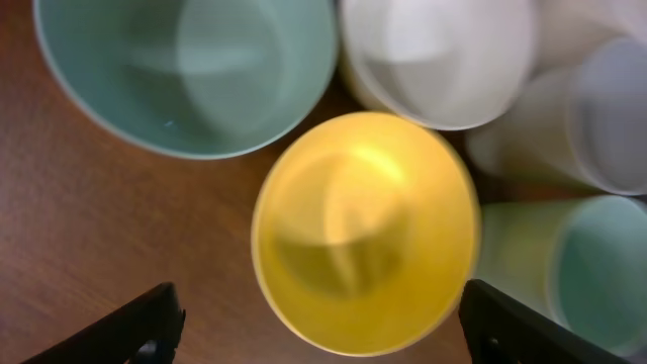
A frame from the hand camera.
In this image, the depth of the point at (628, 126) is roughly one hundred eighty-three millimetres.
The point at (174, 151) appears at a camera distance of one hundred thirty-seven millimetres.
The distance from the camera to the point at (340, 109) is two hundred nine millimetres.
